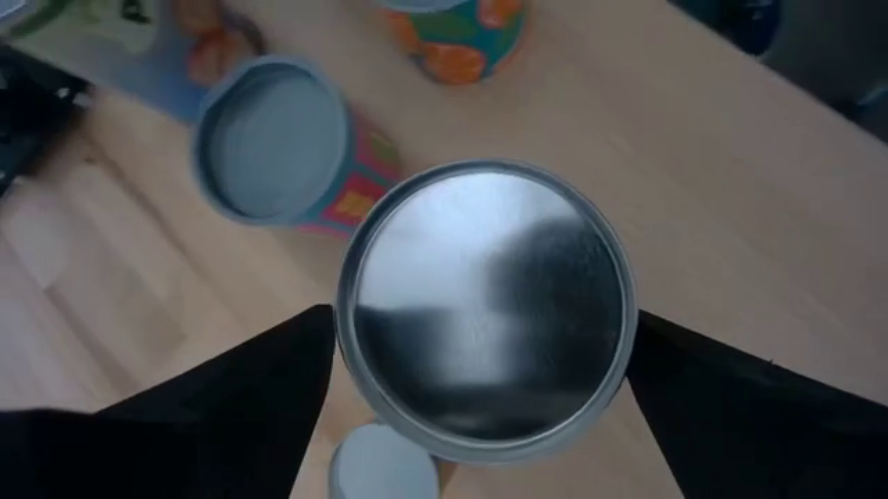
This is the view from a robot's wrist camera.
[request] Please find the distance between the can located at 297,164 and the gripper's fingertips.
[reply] Approximately 98 millimetres
